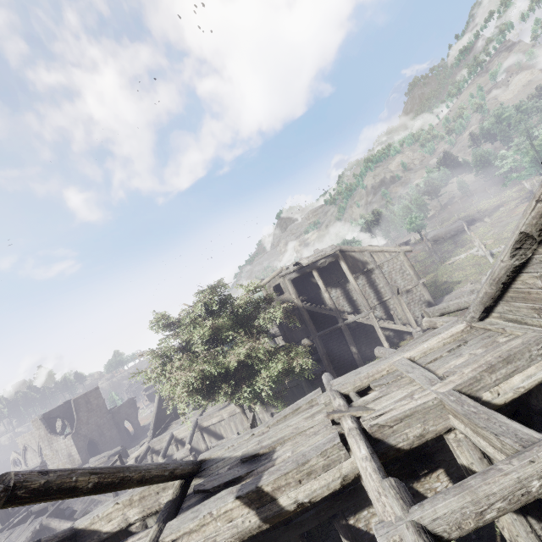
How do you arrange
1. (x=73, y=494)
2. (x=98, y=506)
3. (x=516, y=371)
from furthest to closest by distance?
1. (x=98, y=506)
2. (x=516, y=371)
3. (x=73, y=494)

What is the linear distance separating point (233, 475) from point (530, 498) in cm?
556

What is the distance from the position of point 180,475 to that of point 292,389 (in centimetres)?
1565

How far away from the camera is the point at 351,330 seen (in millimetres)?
23109

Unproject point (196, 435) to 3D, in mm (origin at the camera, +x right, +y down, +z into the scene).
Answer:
(-6011, 13362, 21984)

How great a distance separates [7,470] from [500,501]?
124 metres

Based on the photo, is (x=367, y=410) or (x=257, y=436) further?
(x=257, y=436)

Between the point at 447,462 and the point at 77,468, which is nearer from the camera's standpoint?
the point at 77,468

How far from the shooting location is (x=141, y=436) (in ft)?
147

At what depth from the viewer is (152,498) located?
8.19 meters

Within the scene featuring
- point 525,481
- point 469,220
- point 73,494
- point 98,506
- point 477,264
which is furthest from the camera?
point 469,220

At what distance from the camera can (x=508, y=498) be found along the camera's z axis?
325 centimetres

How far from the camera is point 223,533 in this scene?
5.57 metres

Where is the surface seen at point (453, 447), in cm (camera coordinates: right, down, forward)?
(373, 361, 554)

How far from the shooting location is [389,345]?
67.7 feet

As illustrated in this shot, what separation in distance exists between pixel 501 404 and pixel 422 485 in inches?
176

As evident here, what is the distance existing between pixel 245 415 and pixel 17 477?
15453 mm

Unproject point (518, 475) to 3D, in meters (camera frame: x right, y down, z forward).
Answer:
(3.02, 2.49, 3.30)

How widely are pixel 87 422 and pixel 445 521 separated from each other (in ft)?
158

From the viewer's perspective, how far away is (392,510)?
3.69 m

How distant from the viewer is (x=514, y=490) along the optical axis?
10.7 ft

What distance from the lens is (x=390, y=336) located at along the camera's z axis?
22719mm

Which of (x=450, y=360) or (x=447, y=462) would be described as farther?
(x=447, y=462)
